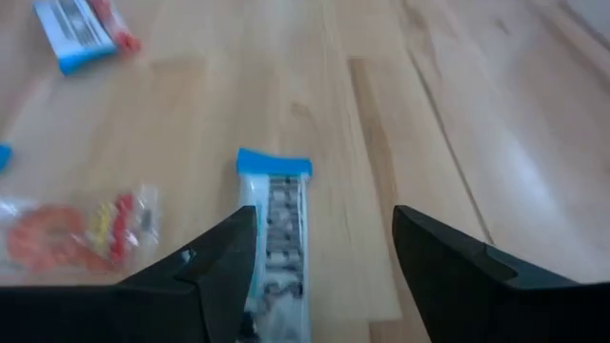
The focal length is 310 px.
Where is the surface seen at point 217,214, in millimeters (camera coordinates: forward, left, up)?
(132, 36, -19)

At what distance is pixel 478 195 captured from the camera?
14.6 centimetres

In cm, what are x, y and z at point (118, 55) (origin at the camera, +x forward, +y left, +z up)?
(18.7, 11.2, 6.9)

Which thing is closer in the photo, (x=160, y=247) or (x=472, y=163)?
(x=160, y=247)

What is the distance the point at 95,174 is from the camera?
5.48 inches

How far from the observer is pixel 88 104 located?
0.164 m

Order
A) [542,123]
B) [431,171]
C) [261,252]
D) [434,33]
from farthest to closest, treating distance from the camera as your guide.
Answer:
1. [434,33]
2. [542,123]
3. [431,171]
4. [261,252]

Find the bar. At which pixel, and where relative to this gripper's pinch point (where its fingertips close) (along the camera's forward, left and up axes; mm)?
(277, 229), offset (13, 20, -5)

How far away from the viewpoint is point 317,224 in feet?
0.434

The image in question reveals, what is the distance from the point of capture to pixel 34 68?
17.7 centimetres

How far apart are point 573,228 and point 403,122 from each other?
9.0cm

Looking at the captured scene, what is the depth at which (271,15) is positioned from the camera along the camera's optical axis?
0.225 metres

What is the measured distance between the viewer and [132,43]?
18.6cm

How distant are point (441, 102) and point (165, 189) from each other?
15.7cm

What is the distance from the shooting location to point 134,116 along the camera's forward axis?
16.1cm

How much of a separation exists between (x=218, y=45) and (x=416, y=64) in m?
0.129

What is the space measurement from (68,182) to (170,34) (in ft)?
0.385

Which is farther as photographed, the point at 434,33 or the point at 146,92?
the point at 434,33
